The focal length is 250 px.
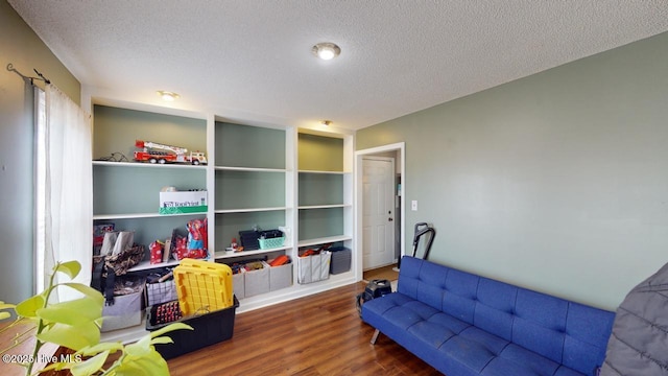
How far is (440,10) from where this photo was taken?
4.31ft

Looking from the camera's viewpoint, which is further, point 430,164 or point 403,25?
point 430,164

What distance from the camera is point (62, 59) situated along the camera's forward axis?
180cm

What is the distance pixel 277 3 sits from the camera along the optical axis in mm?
1265

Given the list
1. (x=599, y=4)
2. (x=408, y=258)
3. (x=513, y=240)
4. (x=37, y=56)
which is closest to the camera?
(x=599, y=4)

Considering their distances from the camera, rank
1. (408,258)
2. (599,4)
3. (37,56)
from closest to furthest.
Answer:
(599,4)
(37,56)
(408,258)

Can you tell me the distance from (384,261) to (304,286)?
183 cm

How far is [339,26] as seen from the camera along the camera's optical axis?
144 centimetres

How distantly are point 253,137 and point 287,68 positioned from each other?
1678mm

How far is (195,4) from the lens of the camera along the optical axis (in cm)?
127

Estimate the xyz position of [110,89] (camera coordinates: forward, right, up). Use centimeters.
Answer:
(236, -212, 93)

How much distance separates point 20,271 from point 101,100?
69.9 inches

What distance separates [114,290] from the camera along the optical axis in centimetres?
235

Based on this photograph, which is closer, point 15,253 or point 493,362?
point 15,253

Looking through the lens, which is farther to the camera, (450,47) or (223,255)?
(223,255)

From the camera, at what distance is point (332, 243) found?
4062 mm

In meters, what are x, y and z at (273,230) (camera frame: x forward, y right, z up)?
(3.44, -0.83, -0.58)

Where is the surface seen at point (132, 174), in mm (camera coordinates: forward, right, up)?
(2666, -2161, 140)

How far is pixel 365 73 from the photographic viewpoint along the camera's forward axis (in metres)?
2.01

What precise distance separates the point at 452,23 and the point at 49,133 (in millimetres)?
2494

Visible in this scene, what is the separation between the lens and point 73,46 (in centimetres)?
164

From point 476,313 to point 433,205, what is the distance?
1148mm

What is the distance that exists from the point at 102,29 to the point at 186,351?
249 cm
